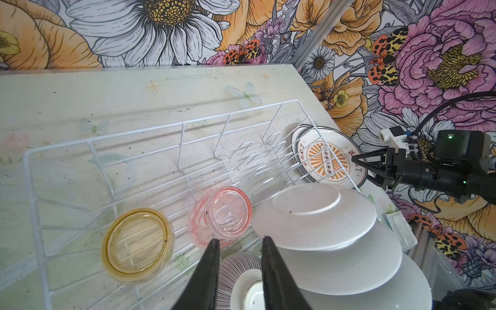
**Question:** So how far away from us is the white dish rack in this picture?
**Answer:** Approx. 10.3 inches.

